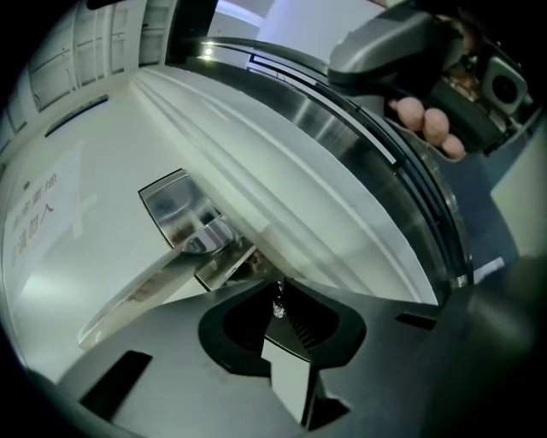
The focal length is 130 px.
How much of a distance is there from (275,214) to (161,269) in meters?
0.113

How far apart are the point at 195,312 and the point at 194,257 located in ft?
0.095

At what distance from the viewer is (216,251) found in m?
0.075

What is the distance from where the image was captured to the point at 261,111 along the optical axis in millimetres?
297

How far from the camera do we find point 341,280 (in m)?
0.135

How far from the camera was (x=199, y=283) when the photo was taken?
107 mm

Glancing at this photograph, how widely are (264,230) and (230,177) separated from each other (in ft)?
0.240

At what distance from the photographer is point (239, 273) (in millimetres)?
116

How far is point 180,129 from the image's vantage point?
5.82 inches

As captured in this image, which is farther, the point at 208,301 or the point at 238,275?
the point at 238,275

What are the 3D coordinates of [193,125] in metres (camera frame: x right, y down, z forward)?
(-0.128, -0.144, 0.156)

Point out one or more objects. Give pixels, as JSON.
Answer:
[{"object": "small shiny key", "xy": [278, 310]}]

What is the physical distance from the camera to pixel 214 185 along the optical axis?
0.155 m

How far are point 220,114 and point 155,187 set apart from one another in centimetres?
15.9

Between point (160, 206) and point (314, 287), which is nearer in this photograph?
point (314, 287)

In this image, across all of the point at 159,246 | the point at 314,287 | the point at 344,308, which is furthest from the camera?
the point at 159,246

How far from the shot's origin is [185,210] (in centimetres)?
12.4

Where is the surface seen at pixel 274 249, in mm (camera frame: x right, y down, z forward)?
(-1, 38, 151)
